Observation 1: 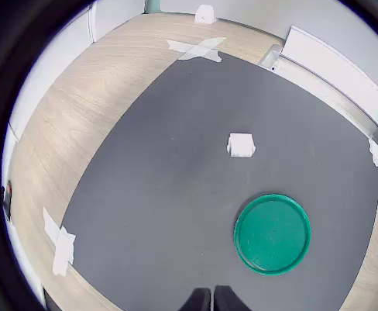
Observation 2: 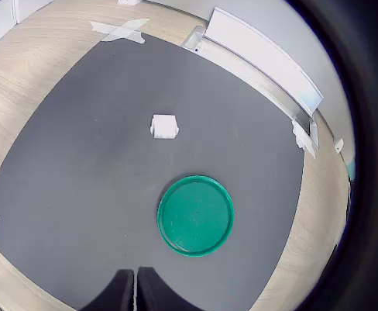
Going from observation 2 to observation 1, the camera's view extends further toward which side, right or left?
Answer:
left
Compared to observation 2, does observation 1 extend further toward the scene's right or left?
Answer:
left
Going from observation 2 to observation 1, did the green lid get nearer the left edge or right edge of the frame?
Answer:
right edge
